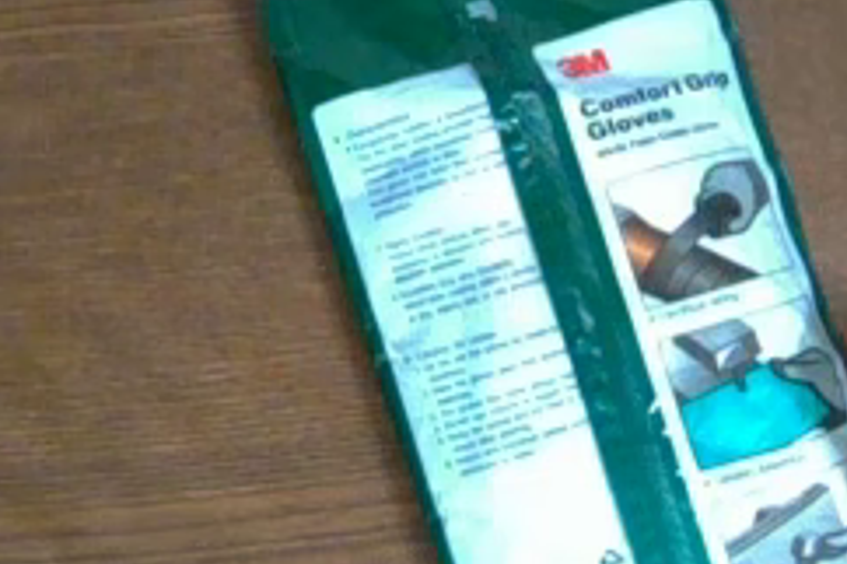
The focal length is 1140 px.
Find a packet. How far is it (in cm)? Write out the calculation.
Location: (554, 194)
Edges: (414, 470), (835, 339)
Apparent size = √((835 − 414)² + (470 − 339)²) = 441 px
True size ≈ 12.8 cm
Depth = focal length × true size / apparent size = 1140 × 12.8 / 441 = 33.1 cm
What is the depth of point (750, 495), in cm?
32.2
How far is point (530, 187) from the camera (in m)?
0.340
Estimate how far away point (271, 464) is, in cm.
34.8
